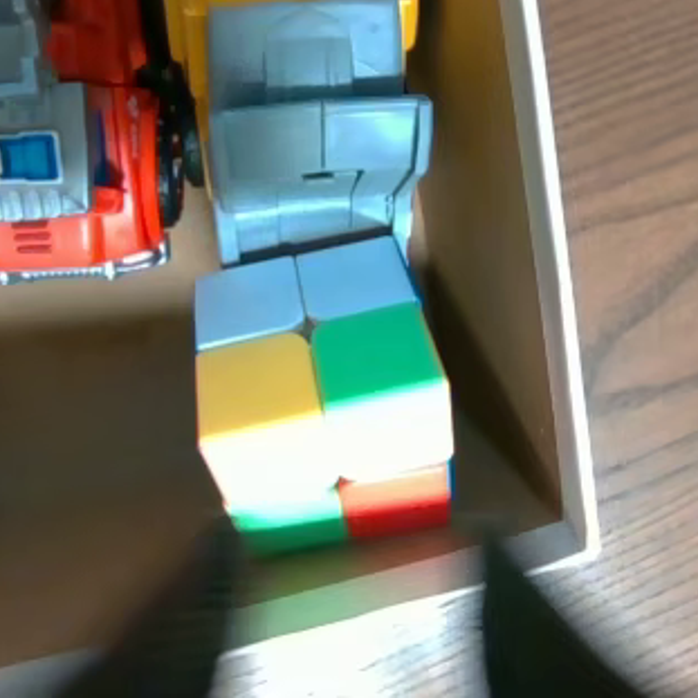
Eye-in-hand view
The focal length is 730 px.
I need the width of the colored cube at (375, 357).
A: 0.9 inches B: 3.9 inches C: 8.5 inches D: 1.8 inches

A

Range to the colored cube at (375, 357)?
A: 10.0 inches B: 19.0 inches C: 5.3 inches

C

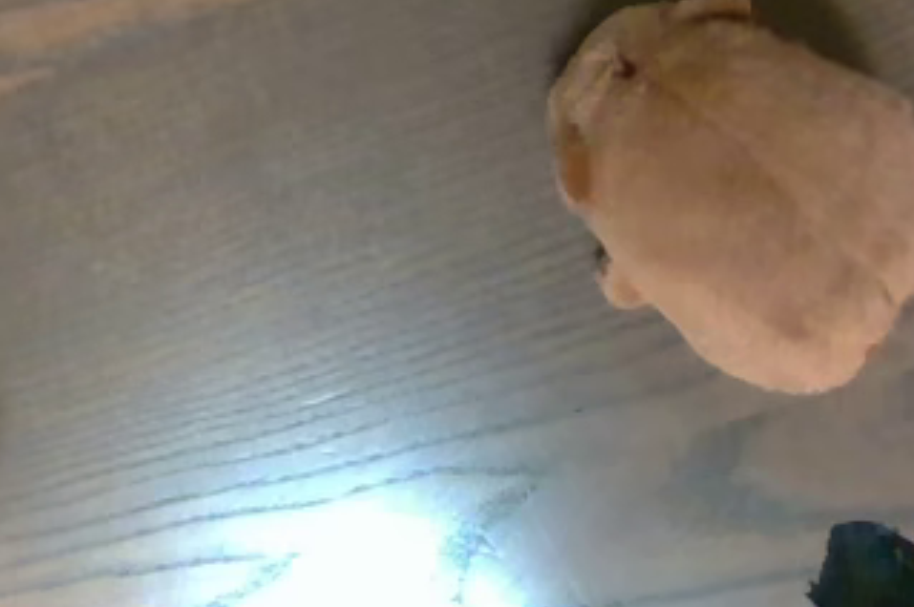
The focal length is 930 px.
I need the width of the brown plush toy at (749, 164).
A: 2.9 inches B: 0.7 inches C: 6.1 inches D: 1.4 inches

A

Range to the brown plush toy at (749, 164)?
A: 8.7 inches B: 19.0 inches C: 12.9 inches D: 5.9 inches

A

